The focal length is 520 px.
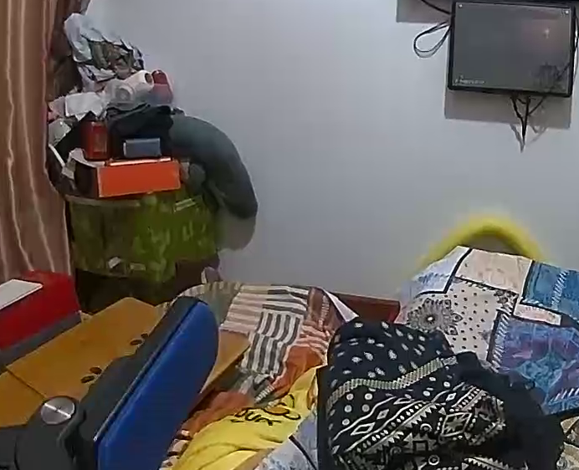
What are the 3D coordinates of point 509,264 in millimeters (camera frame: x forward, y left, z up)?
(932, -420, -65)

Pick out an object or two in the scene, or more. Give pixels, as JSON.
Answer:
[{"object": "low wooden table", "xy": [95, 362]}]

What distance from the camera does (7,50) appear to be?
1.51m

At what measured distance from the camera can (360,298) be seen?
1.20m

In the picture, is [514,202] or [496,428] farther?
[514,202]

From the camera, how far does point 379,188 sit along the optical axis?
1732 mm

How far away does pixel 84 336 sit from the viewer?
940mm

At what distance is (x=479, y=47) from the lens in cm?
141.0

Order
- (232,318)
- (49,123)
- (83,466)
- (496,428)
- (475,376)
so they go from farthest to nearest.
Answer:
(49,123), (232,318), (475,376), (496,428), (83,466)

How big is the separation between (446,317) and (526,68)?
0.95 m

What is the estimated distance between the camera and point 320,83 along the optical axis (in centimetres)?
171.7

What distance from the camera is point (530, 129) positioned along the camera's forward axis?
1.48m

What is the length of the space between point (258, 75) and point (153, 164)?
1.737ft

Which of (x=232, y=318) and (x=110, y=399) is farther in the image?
(x=232, y=318)

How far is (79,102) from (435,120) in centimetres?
131.1

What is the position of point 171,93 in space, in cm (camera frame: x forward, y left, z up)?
(177.4, 44.2, 48.6)

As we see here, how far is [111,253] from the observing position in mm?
1680

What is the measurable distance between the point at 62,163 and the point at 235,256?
2.490 ft
